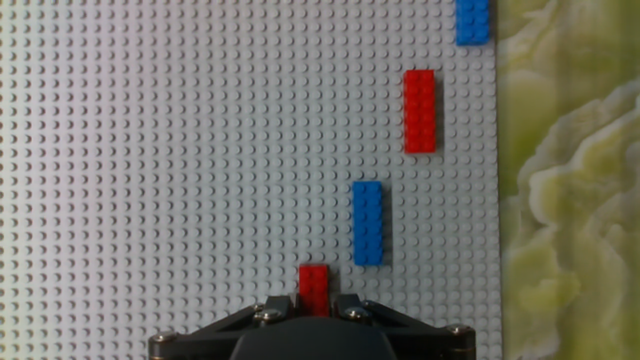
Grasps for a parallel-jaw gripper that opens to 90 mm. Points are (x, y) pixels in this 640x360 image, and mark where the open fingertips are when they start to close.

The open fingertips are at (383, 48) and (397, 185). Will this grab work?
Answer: No

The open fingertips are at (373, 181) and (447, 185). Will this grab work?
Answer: No

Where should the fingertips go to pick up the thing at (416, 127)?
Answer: [[383, 114], [449, 112]]

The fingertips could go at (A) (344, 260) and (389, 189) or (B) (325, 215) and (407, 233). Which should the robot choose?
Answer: B

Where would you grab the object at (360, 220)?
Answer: [[334, 223], [399, 220]]

